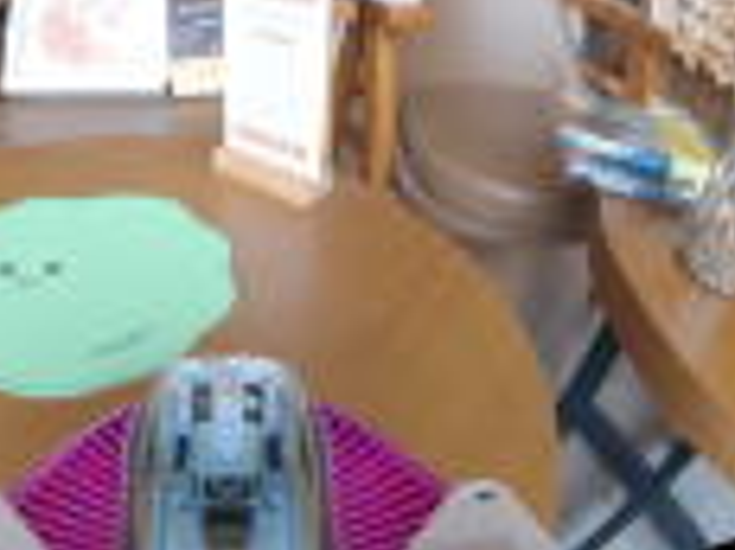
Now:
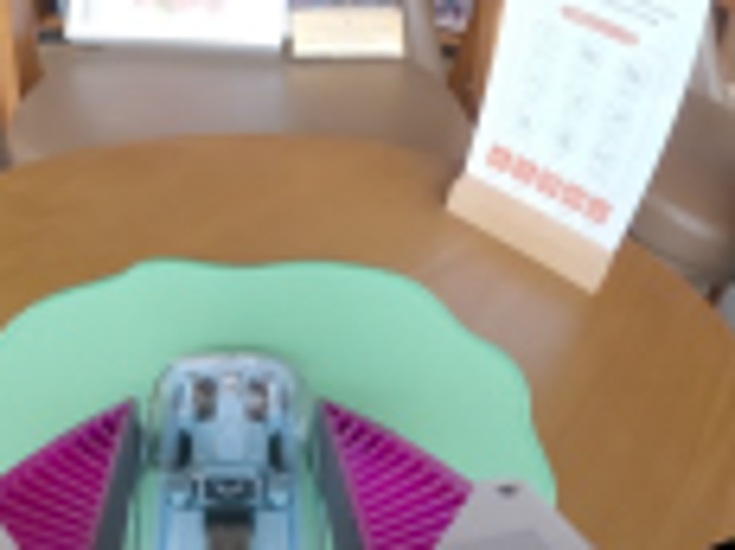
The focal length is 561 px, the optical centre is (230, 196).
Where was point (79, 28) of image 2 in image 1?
[12, 84]
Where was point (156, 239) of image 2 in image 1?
[34, 191]
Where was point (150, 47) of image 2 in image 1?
[65, 97]
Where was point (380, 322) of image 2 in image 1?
[148, 221]
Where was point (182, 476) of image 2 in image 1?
moved
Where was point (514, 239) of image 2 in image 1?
[253, 181]
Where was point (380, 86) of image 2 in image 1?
hidden
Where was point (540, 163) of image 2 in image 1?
[261, 130]
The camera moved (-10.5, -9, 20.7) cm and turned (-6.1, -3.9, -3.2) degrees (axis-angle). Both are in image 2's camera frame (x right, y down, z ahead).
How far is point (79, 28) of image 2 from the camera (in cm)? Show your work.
Match in image 1: (12, 84)
Lens distortion: too large to triangulate
Depth by eye ≈ 74.8 cm
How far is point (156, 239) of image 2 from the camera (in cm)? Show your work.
Match in image 1: (34, 191)
Lens distortion: too large to triangulate
Depth by eye ≈ 29.6 cm
